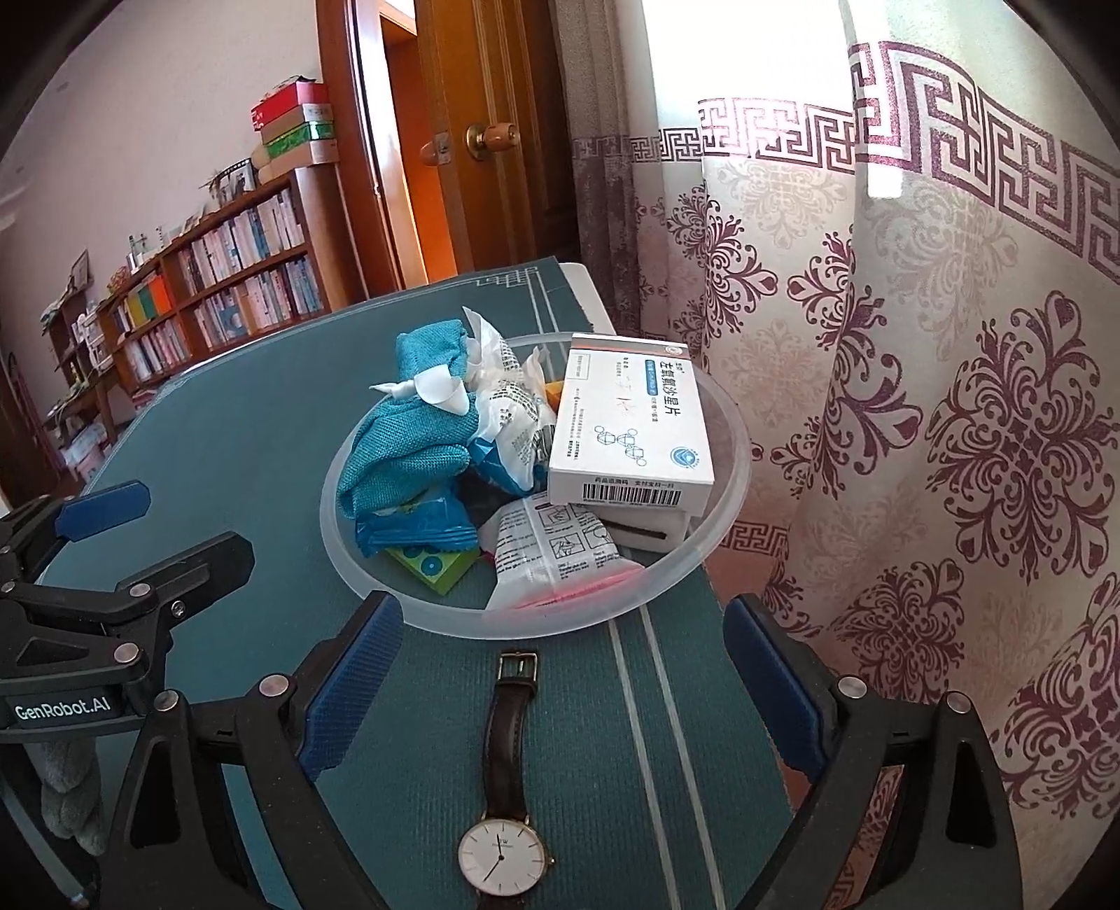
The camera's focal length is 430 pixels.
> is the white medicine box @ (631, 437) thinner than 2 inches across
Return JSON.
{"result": false}
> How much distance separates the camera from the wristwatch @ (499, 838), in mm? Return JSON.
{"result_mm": 104}
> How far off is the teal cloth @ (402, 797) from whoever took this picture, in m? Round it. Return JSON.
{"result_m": 0.12}
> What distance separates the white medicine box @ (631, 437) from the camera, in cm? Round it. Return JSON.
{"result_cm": 17}
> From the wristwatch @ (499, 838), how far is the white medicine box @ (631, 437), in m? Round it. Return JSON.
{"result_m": 0.16}
